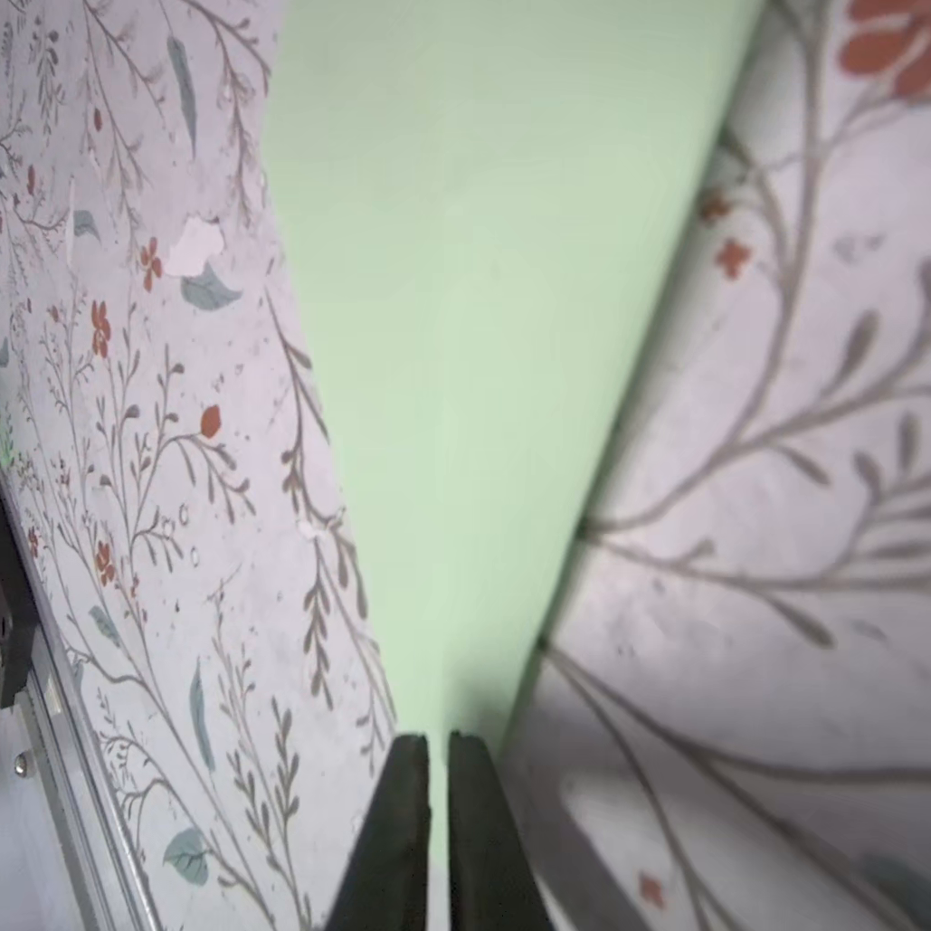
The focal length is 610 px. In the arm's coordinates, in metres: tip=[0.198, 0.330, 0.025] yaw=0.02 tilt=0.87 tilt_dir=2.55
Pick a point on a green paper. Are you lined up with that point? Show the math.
Green paper: at (513, 45)
Where the gripper would land if lowered vertically: (470, 749)
Gap right in the picture ≈ 0.014 m
Gap up in the picture ≈ 0.101 m
Picture right, in the arm's axes = (cos(yaw), sin(yaw)) = (cos(0.02), sin(0.02)) = (1.000, 0.020)
Picture up, in the arm's axes = (-sin(yaw), cos(yaw)) = (-0.020, 1.000)
Move = gap right * picture right + gap up * picture up = 0.014 * (1.000, 0.020) + 0.101 * (-0.020, 1.000) = (0.012, 0.101) m
Target = tip + move = (0.198, 0.330) + (0.012, 0.101) = (0.210, 0.431) m
Length of the move = sqrt(0.012^2 + 0.101^2) = 0.102 m
Lined up (within 0.02 m)? 0.102 >= 0.02, so no
